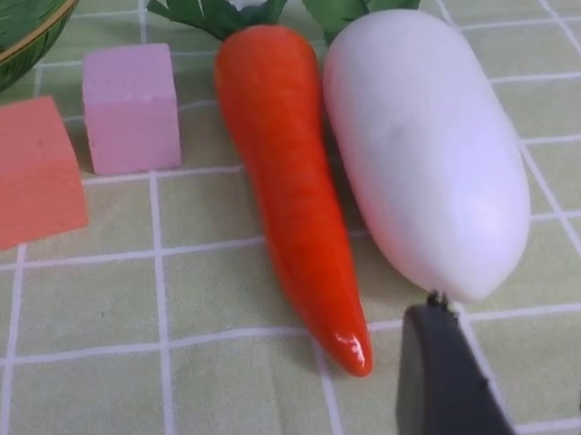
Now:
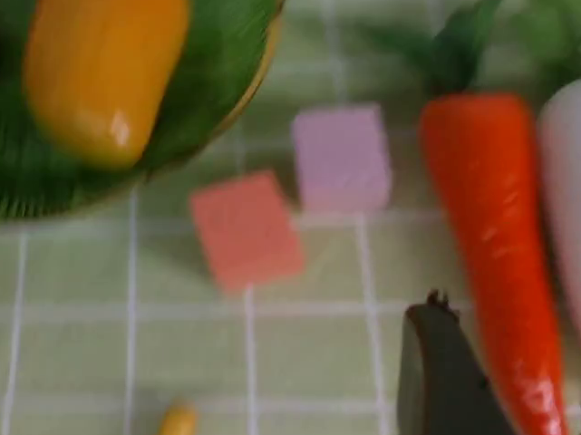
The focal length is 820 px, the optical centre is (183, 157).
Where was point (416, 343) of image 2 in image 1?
on the gripper
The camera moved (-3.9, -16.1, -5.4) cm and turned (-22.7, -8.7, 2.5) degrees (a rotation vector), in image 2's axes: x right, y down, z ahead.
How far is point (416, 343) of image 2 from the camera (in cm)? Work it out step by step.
Match in image 1: it moves with the camera, so can't triangulate
Depth by eye ≈ 10.5 cm
